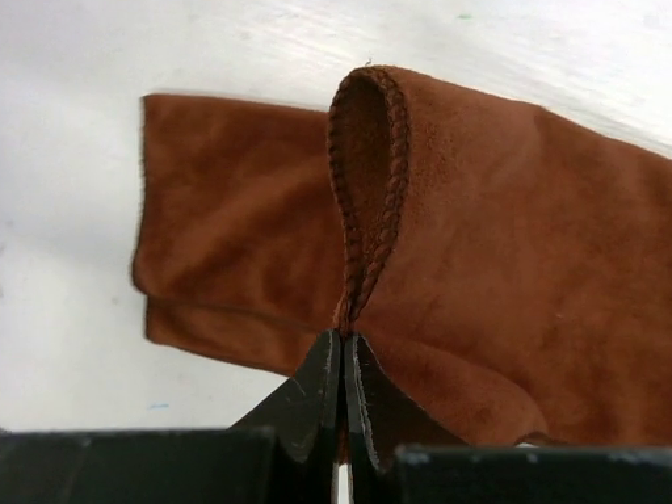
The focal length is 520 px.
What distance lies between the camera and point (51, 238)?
351mm

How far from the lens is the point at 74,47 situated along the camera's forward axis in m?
0.320

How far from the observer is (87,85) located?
12.69 inches

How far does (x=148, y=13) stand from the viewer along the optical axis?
304mm

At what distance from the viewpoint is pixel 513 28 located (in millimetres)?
258

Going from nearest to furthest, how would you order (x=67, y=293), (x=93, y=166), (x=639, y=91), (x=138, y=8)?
1. (x=639, y=91)
2. (x=138, y=8)
3. (x=93, y=166)
4. (x=67, y=293)

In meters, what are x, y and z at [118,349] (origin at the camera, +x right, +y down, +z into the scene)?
(-0.151, 0.068, 0.358)

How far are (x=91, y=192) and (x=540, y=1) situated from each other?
0.282m

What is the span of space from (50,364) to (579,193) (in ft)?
1.215

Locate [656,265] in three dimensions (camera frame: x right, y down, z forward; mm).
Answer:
(164, 7, 257)

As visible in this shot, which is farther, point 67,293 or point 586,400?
point 67,293

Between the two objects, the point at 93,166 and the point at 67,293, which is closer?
the point at 93,166

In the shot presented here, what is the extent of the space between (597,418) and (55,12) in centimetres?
38.9

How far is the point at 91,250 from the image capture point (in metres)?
0.345

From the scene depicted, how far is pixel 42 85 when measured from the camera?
1.084 feet

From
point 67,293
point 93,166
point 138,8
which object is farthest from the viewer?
point 67,293

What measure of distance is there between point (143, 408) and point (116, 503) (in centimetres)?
36.9

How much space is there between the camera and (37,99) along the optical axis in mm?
333

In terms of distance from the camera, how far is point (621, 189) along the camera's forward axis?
25.3 cm

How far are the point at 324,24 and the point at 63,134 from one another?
0.593 ft

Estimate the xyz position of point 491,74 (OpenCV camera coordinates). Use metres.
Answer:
(0.079, -0.090, 0.265)

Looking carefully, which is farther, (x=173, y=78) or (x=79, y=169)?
(x=79, y=169)

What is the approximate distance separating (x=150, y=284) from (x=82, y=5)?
169 mm
